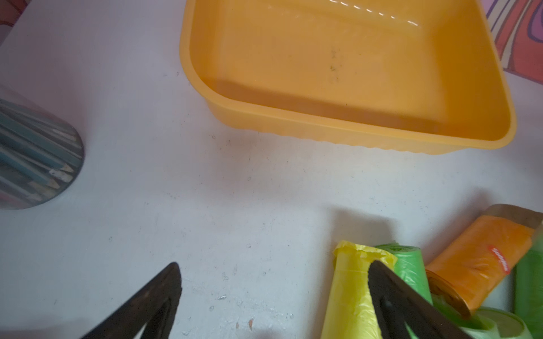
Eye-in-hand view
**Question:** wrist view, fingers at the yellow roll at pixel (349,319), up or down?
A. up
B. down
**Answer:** B

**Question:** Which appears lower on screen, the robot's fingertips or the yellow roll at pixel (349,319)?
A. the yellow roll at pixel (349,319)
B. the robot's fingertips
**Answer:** A

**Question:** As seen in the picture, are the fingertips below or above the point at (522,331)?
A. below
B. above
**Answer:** B

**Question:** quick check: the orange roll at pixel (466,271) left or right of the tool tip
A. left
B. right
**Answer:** B

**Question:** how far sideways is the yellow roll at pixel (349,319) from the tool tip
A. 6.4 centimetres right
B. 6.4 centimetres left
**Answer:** A

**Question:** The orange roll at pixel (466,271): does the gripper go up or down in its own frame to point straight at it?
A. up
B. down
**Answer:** B

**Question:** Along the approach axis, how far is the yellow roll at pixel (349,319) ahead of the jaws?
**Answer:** 2.4 centimetres

